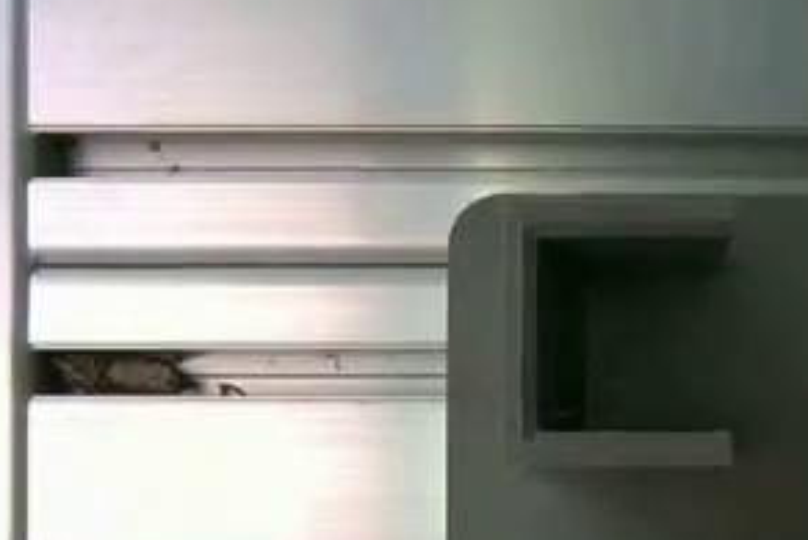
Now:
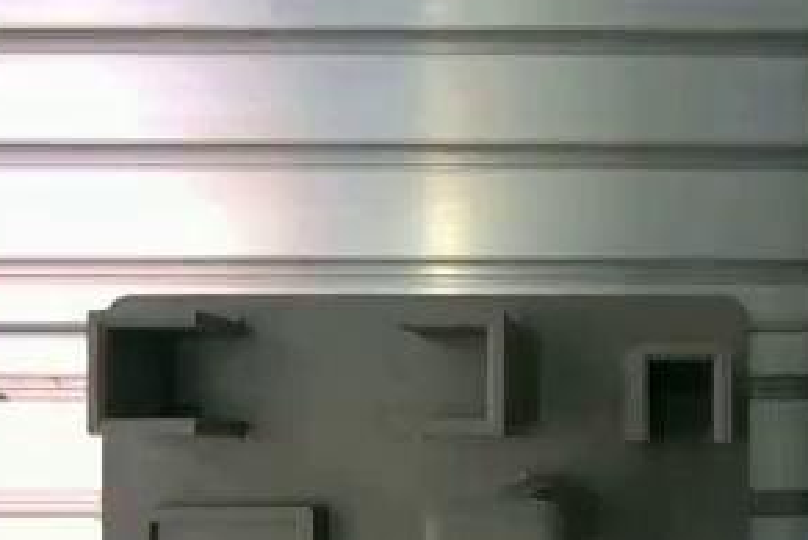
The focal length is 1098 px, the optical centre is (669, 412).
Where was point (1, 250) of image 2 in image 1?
[238, 121]
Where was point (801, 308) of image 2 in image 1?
out of view
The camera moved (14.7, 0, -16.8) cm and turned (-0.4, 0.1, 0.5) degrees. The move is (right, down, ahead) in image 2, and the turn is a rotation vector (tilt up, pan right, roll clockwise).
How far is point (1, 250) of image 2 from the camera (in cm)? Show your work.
Match in image 1: (238, 121)
Lens distortion: too large to triangulate
Depth by eye ≈ 37.1 cm
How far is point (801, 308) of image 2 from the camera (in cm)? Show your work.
Match in image 1: out of view, so can't triangulate
Depth by eye ≈ 37.8 cm
